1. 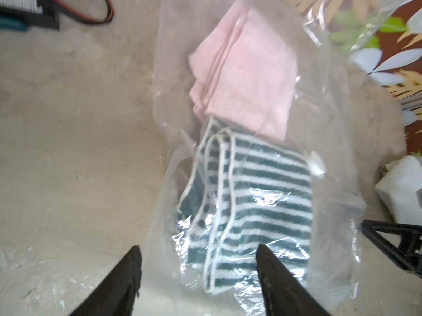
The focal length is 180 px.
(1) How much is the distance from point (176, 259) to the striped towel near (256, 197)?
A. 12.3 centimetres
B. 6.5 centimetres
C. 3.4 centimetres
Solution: A.
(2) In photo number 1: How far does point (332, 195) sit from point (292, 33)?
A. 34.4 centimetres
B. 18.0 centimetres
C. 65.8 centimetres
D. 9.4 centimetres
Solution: A.
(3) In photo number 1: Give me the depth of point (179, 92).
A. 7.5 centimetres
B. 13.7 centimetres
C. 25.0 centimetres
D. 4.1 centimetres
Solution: C.
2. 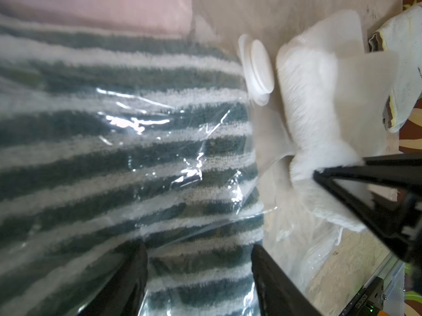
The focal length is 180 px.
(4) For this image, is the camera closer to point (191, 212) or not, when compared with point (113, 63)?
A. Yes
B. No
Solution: B.
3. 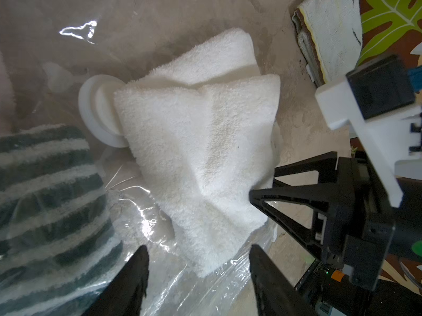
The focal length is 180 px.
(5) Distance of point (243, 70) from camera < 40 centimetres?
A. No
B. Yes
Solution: B.
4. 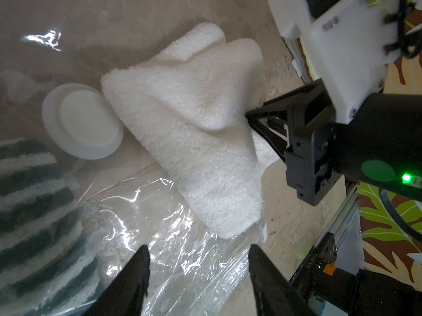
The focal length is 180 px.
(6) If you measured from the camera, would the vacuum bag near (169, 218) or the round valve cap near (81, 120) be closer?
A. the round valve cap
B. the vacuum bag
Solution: A.
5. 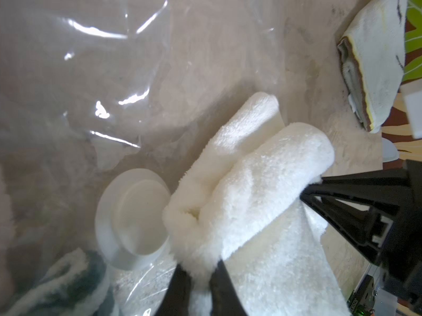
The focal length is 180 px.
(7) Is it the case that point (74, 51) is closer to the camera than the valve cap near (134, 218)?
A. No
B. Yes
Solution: B.
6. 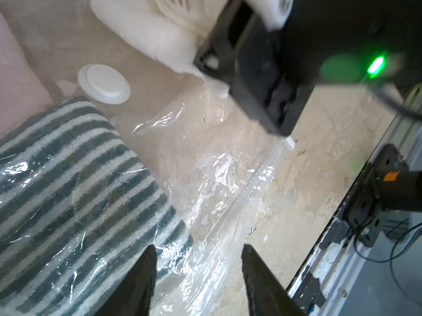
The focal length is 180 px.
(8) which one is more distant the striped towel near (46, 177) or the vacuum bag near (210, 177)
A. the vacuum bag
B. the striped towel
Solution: A.
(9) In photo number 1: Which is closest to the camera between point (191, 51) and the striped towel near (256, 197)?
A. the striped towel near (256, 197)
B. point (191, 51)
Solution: A.
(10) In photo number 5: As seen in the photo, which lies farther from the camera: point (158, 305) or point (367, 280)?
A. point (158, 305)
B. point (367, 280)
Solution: B.
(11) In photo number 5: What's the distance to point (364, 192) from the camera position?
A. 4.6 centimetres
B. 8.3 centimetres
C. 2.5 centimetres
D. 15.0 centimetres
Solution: D.
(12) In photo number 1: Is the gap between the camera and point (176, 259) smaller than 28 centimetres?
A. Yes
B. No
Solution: A.
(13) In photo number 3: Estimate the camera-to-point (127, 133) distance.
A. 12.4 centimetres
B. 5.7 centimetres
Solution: A.
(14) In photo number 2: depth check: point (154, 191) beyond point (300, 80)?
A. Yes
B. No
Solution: B.
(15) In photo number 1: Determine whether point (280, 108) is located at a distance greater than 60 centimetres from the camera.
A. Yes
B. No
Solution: B.
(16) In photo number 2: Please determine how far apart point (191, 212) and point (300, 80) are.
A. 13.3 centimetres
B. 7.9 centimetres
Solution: A.
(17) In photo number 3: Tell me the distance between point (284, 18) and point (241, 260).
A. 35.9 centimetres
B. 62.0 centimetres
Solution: A.
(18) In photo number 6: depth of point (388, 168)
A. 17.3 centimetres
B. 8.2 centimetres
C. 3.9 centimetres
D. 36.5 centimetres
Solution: D.
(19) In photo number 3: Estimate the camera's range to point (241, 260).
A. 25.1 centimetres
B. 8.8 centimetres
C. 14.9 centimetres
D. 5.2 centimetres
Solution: A.
